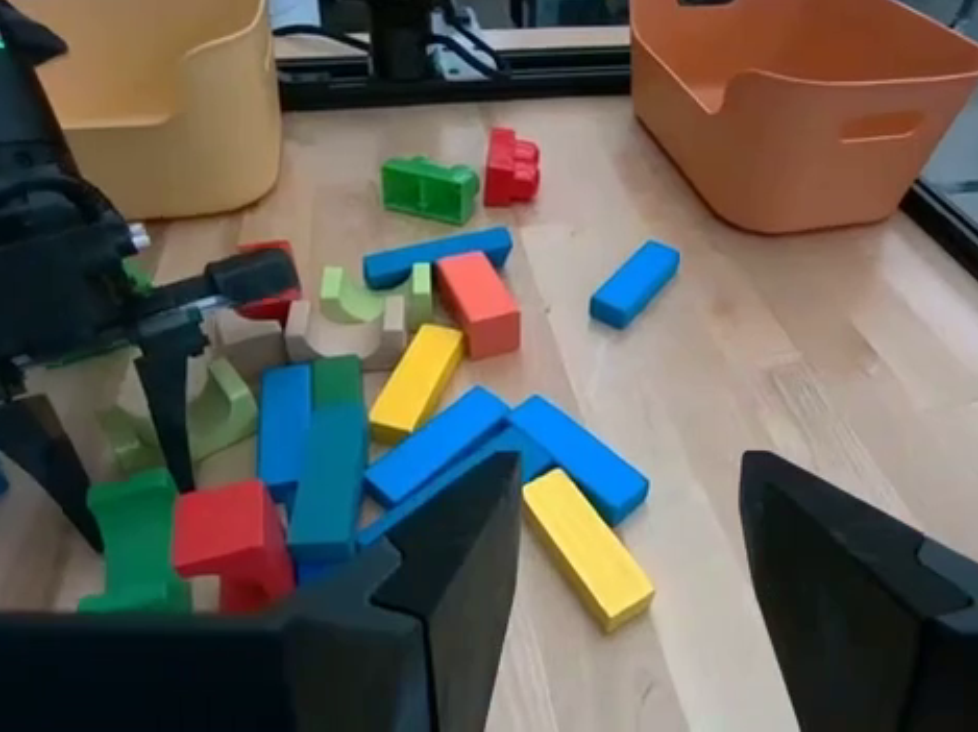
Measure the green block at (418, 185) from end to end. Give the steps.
Real span ≈ 6.7 cm
Opposite edges: (382, 178), (473, 198)
Apparent span = sqrt((473 - 382)^2 + (198 - 178)^2) = 93 px
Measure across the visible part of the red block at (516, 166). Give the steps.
Real span ≈ 3.9 cm
Opposite edges: (486, 166), (539, 166)
Apparent span = 539 - 486 = 53 px
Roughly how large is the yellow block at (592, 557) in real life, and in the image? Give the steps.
Real span ≈ 7.2 cm
Opposite edges: (537, 479), (632, 613)
Apparent span = sqrt((632 - 537)^2 + (613 - 479)^2) = 164 px
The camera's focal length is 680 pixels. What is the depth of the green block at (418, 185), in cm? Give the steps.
Depth = focal length * real span / apparent span = 680 * 6.7 / 93 = 49.0 cm
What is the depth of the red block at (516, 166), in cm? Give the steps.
Depth = focal length * real span / apparent span = 680 * 3.9 / 53 = 50.0 cm
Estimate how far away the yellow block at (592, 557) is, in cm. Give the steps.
Depth = focal length * real span / apparent span = 680 * 7.2 / 164 = 29.9 cm
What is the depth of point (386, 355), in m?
0.367
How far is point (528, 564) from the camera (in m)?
0.295
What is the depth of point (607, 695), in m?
0.258
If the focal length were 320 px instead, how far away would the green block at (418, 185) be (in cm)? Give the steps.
Depth = focal length * real span / apparent span = 320 * 6.7 / 93 = 23.1 cm
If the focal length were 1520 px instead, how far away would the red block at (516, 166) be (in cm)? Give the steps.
Depth = focal length * real span / apparent span = 1520 * 3.9 / 53 = 111.8 cm
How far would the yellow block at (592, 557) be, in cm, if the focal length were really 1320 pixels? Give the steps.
Depth = focal length * real span / apparent span = 1320 * 7.2 / 164 = 58.0 cm
